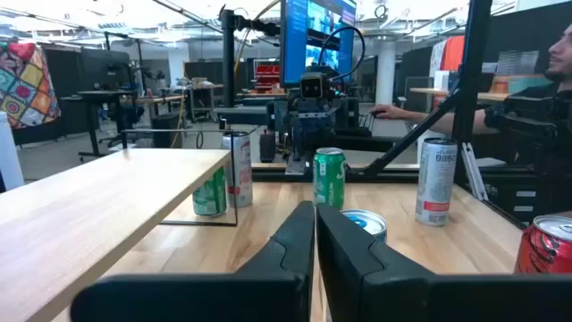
Does nudging the blue can at <366, 218> toward the right edge of the picture mean closing in on the red can at <545, 250> sideways?
Yes.
To make the red can at <545, 250>'s bounding box enclose the blue can at <366, 218> as well, do you extend it on the right or left side?
Left.
